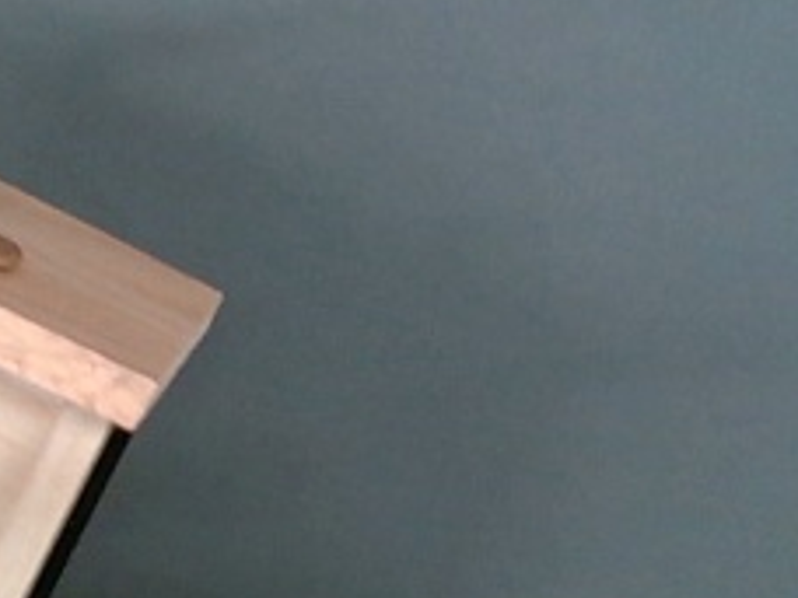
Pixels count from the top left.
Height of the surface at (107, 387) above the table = 11.9 inches
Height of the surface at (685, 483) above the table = 0.0 inches
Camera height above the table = 25.3 inches
